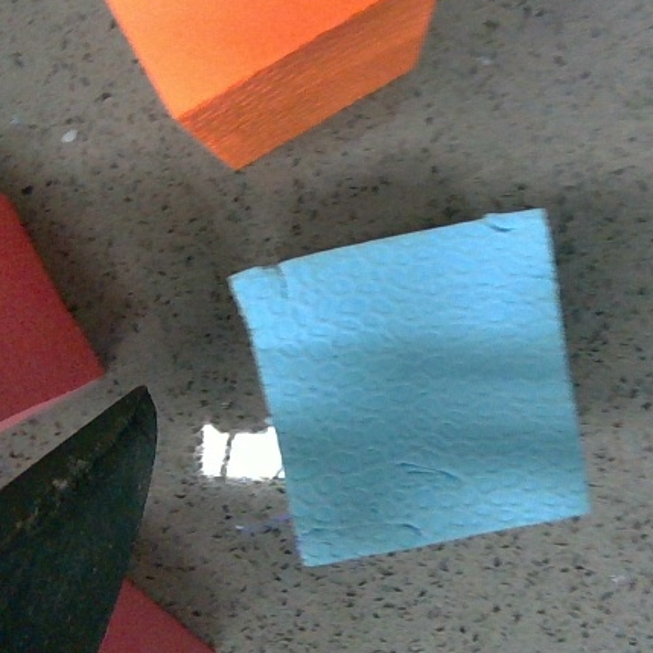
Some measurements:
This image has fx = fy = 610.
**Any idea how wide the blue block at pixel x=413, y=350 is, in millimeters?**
55

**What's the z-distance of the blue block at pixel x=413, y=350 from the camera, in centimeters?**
11.1

